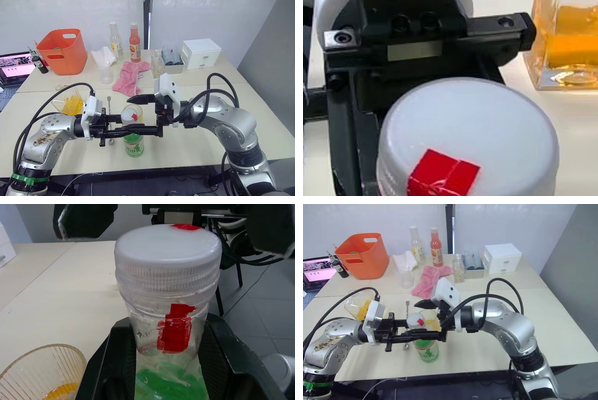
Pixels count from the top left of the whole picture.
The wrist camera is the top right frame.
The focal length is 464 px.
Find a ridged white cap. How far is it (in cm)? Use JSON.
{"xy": [466, 164], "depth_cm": 8.1}
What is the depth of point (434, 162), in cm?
8.1
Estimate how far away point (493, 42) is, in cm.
16.1
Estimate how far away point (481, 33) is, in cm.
15.9
